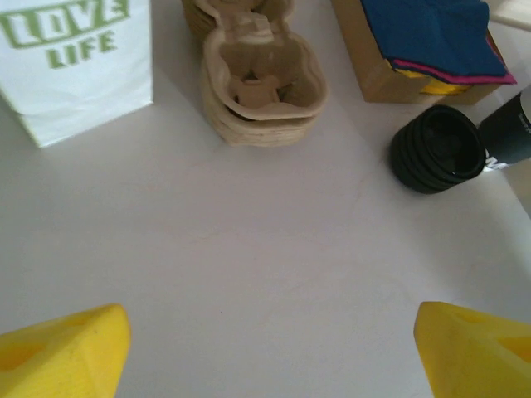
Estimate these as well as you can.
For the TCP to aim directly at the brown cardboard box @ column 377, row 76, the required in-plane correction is 13.1 centimetres to the right and 3.5 centimetres up.
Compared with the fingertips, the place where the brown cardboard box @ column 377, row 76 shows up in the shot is higher.
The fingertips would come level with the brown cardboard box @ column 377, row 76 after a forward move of 35.1 centimetres.
